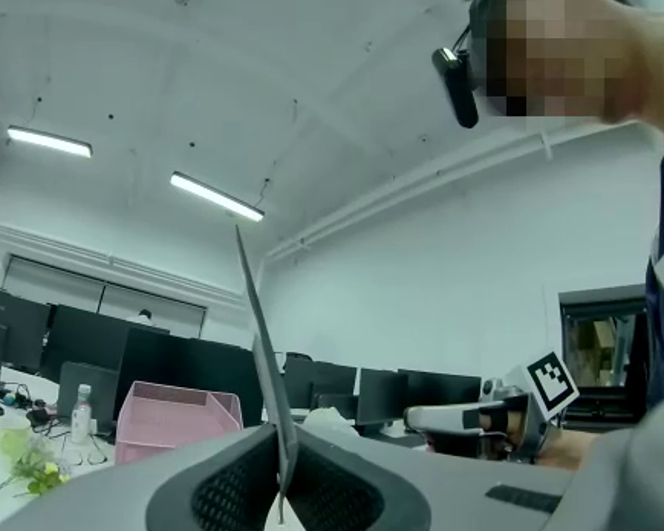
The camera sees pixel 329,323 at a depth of 286.3cm.
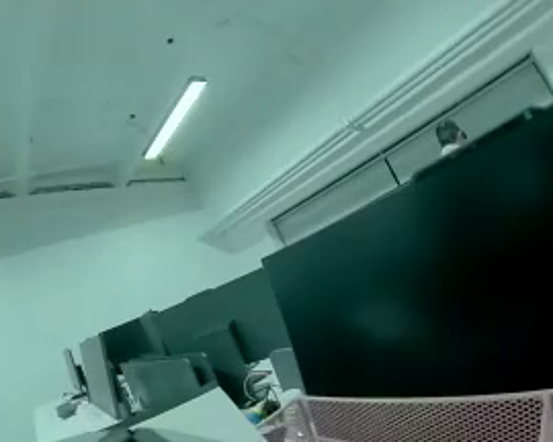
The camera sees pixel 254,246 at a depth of 448.4cm.
